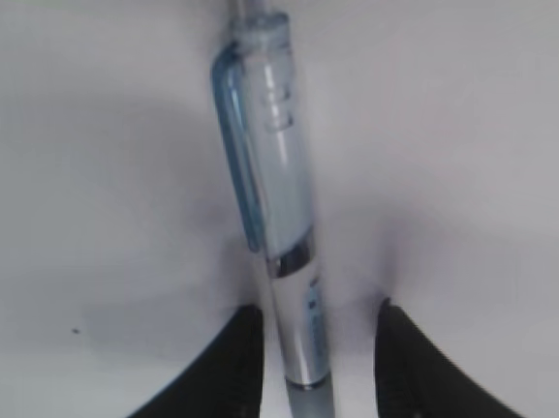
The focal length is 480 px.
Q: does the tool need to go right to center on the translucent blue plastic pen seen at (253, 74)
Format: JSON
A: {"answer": false}
